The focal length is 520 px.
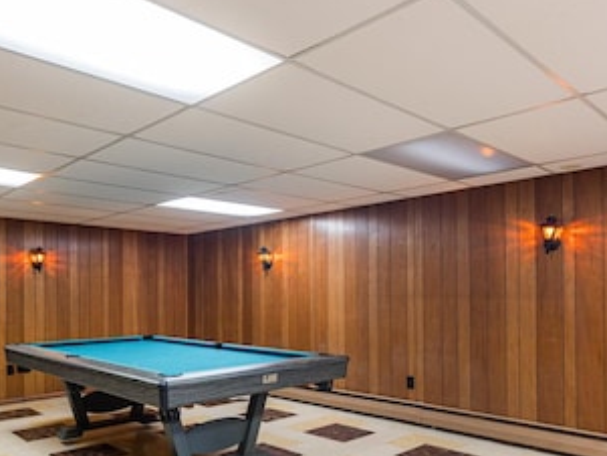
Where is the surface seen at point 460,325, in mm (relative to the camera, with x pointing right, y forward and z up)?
(1571, 5290, -1018)

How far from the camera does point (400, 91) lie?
9.21ft

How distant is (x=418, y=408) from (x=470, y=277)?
4.92ft

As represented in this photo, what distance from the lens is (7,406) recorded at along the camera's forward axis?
19.1 feet

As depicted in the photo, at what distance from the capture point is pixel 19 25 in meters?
2.07

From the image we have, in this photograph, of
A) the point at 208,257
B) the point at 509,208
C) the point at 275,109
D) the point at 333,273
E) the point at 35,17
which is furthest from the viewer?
the point at 208,257

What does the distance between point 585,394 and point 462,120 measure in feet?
9.12

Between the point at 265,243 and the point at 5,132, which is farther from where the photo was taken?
the point at 265,243

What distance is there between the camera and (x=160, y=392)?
291 cm

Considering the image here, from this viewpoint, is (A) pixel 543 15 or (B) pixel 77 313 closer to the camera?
(A) pixel 543 15

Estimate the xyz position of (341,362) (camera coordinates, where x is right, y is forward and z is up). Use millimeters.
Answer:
(301, 4182, -1116)

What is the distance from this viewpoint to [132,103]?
2822 millimetres

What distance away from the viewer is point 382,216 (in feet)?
20.0

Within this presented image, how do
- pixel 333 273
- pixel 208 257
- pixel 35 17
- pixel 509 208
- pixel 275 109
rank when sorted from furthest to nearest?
pixel 208 257 > pixel 333 273 > pixel 509 208 > pixel 275 109 > pixel 35 17

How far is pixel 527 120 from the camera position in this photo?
3.31m

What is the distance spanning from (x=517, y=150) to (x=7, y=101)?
333 centimetres

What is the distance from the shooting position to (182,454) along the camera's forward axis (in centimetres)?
342

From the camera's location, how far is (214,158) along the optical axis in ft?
12.9

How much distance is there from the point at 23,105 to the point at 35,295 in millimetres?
4547

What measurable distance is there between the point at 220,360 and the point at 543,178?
3.32 m

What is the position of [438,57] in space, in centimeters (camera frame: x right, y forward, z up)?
(58, 244, 73)

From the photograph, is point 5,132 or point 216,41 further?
point 5,132

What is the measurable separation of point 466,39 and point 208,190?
3245 millimetres
